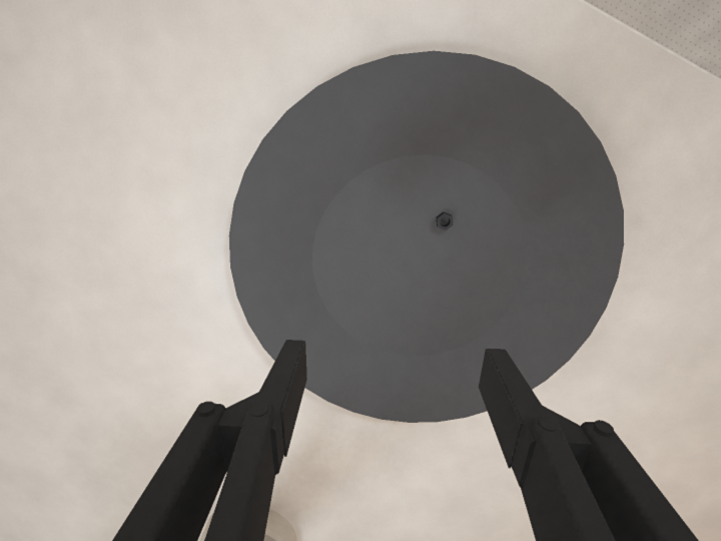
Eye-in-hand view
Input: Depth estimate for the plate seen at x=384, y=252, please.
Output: ~24.4 cm
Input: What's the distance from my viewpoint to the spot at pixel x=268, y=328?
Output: ~25.9 cm
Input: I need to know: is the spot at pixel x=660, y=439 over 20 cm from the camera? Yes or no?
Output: yes
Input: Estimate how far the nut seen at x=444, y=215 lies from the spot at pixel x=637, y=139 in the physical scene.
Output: ~11.8 cm
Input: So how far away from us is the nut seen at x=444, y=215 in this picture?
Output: ~22.7 cm
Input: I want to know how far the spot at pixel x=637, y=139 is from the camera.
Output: ~21.4 cm
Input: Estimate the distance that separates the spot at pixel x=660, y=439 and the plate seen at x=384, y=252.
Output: ~26.9 cm
